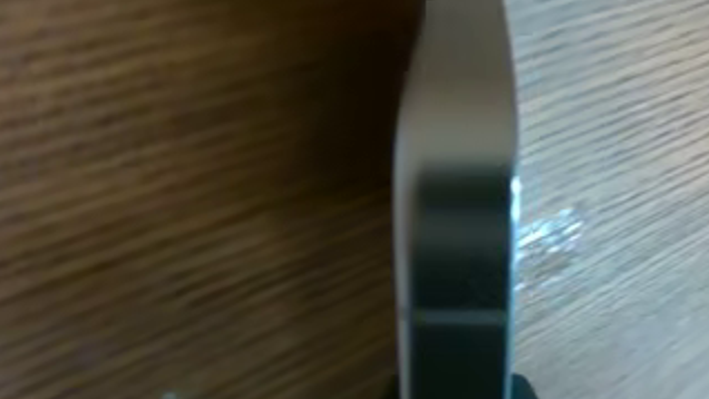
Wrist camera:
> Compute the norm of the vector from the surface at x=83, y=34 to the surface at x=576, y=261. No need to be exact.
roughly 11 centimetres
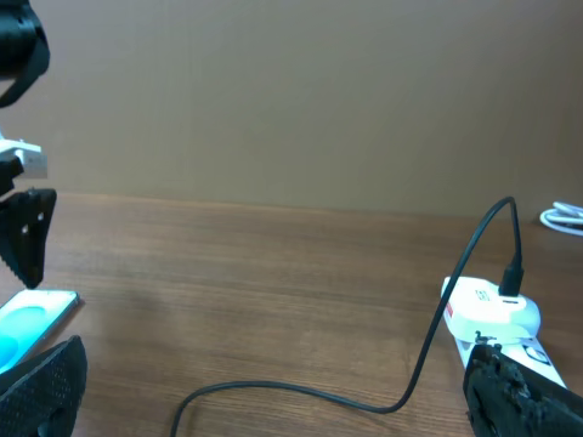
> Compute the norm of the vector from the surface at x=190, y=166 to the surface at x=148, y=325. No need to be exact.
roughly 32 centimetres
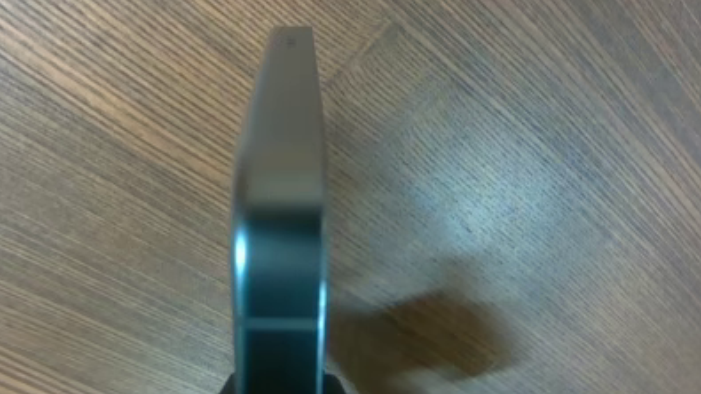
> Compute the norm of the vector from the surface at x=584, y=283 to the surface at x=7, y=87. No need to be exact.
roughly 29 centimetres
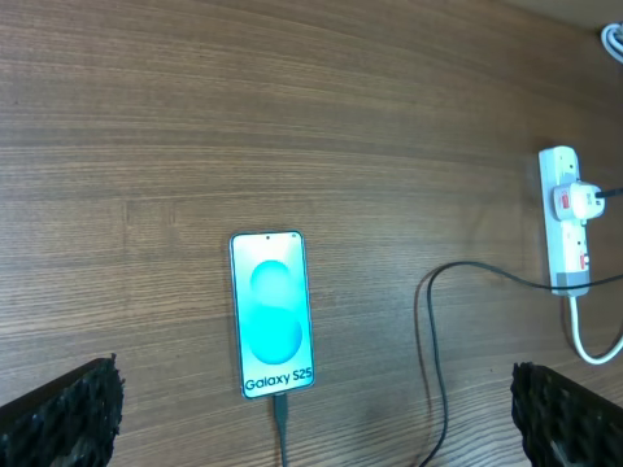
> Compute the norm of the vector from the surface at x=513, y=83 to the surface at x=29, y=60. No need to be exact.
roughly 56 centimetres
